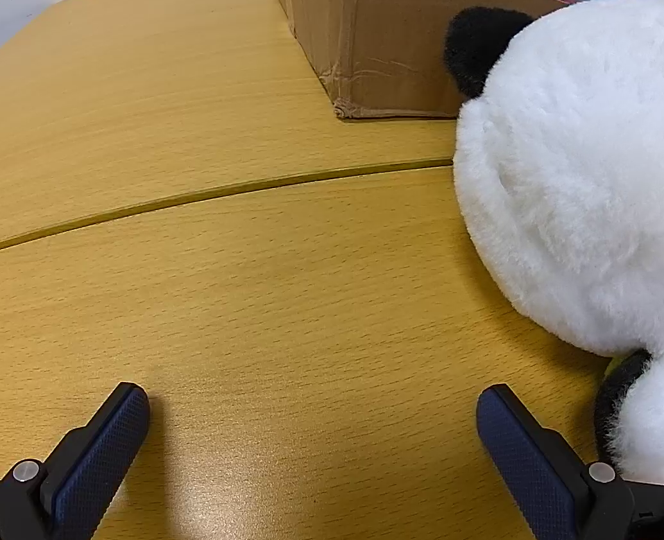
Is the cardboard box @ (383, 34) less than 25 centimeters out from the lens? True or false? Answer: True.
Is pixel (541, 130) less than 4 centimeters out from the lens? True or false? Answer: False.
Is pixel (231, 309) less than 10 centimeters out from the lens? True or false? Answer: False.
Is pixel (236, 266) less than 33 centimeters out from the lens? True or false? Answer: True.
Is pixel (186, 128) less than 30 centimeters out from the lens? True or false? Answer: True.
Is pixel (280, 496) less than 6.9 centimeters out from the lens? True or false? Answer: False.
